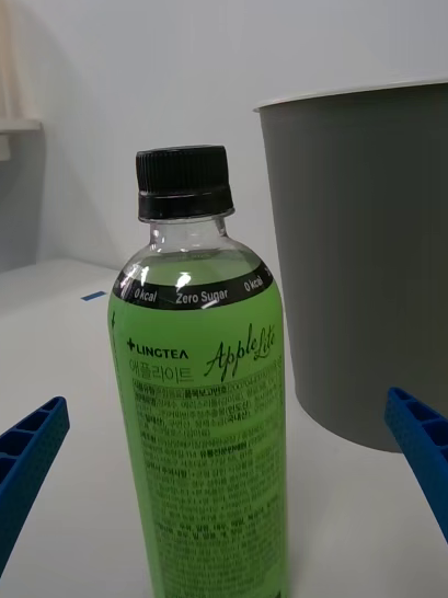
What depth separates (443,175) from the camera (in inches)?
8.30

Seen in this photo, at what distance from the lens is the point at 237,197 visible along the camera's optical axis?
21.23 inches

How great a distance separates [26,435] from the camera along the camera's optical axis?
126mm

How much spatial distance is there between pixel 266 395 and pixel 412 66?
1.121ft

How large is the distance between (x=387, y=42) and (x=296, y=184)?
8.24 inches

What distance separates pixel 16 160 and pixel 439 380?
88.6 centimetres

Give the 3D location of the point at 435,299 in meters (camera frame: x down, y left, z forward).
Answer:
(0.000, -0.121, 0.244)

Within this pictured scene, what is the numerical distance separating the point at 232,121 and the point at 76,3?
1.157 feet

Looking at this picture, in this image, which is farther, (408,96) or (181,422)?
(408,96)

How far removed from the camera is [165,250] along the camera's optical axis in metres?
0.137

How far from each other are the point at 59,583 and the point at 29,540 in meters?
0.038

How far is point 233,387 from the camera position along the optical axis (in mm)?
136

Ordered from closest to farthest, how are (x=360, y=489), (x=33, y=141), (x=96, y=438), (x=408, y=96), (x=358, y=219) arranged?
(x=408, y=96), (x=358, y=219), (x=360, y=489), (x=96, y=438), (x=33, y=141)

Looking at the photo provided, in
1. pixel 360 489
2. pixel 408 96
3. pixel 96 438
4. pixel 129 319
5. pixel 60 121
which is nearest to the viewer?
pixel 129 319

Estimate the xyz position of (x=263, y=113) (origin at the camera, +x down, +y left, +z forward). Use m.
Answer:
(-0.119, -0.025, 0.269)

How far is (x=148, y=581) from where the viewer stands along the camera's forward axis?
22.2 centimetres

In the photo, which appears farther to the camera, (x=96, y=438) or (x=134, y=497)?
(x=96, y=438)

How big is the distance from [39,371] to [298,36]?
0.424 m

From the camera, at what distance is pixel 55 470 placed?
301 millimetres

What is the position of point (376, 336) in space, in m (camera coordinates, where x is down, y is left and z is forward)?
(0.023, -0.094, 0.265)

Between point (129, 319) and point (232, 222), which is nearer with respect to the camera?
point (129, 319)

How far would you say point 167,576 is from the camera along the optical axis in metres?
0.171

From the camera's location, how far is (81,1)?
24.31 inches
